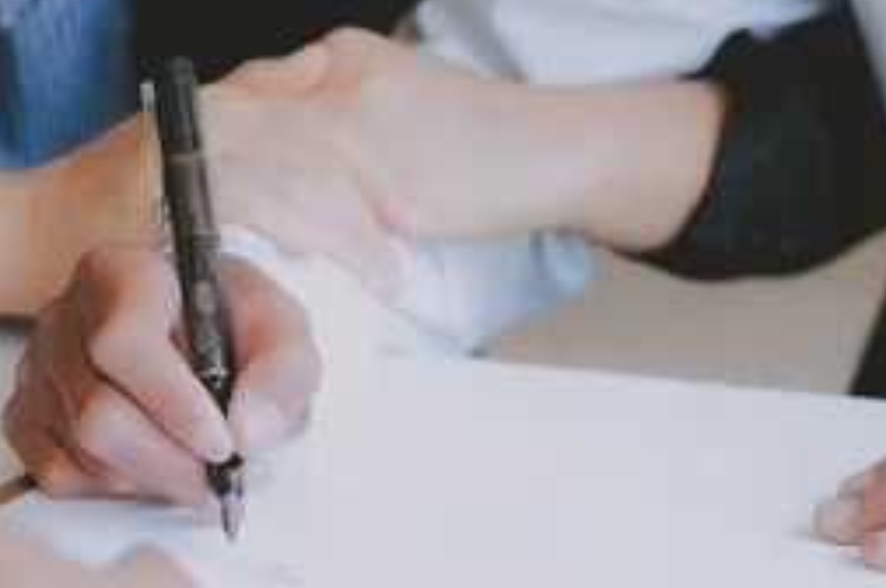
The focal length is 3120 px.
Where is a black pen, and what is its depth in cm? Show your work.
Pixel: (197, 257)
Endpoints: (169, 61), (236, 540)
Size in the image = sqrt((236 - 169)^2 + (540 - 61)^2) = 484 px
Real size ≈ 13.5 cm
Distance from the camera = focal length * real size / size in the image = 3120 * 13.5 / 484 = 87.0 cm
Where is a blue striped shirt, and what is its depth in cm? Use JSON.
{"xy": [12, 22], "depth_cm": 123.1}
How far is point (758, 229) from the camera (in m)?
1.098
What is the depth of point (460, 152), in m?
1.043
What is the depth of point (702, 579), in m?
0.819
